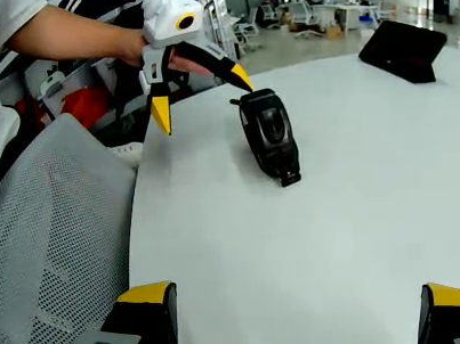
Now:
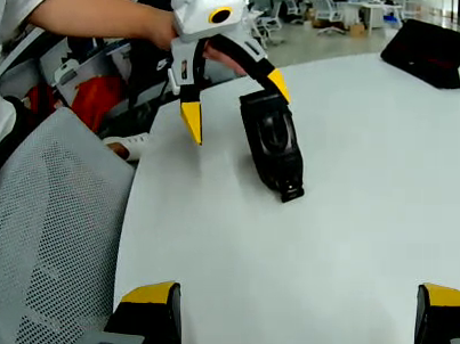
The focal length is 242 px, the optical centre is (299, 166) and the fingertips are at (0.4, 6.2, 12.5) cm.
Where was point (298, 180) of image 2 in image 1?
[295, 166]
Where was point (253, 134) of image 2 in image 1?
[252, 129]
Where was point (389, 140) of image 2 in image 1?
[373, 131]
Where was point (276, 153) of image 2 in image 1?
[275, 143]
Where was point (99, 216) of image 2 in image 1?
[107, 219]
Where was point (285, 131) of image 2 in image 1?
[282, 124]
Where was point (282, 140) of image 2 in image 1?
[280, 132]
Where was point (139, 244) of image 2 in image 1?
[148, 244]
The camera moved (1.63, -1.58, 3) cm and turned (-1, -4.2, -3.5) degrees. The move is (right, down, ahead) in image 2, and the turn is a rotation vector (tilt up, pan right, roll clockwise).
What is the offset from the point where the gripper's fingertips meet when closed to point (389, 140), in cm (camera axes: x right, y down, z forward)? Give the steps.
Same point in image 1: (373, 131)
Lens distortion: small
Corrected for the turn = (373, 131) rotated by (1, 4.2, 3.5) degrees = (395, 131)
Parallax in y = 131 - 140 = -9 px, too small to triangulate
Depth ~ 28.7 cm
Right of the camera ~ 11.3 cm
Down from the camera ~ -3.2 cm
Offset = (right, down, depth) - fingertips = (11.3, -3.2, 28.7) - (0.4, 6.2, 12.5) = (10.9, -9.4, 16.2) cm
Is that point where the fingertips would close? no
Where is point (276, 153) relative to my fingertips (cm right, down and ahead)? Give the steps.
Same point in image 1: (275, 143)
Lens distortion: small
Corrected for the turn = (275, 143) rotated by (1, 4.2, 3.5) degrees = (294, 138)
Parallax in x = 294 - 276 = 18 px
Pixels from centre = 294 - 299 = -5 px
Depth = (focal length * move right - pixels from centre * move ahead) / parallax = (242 * 1.63 - (-5) * 3) / 18 = (394.46 - (-15)) / 18 = 409.46 / 18 = 22.7 cm
Right of the camera = (x - centre x) * depth / focal length = (276 - 299) * 22.7 / 242 = -2.2 cm
Down from the camera = (y - centre y) * depth / focal length = (153 - 166) * 22.7 / 242 = -1.2 cm
Offset = (right, down, depth) - fingertips = (-2.2, -1.2, 22.7) - (0.4, 6.2, 12.5) = (-2.6, -7.4, 10.2) cm
Is that point where the fingertips would close? no
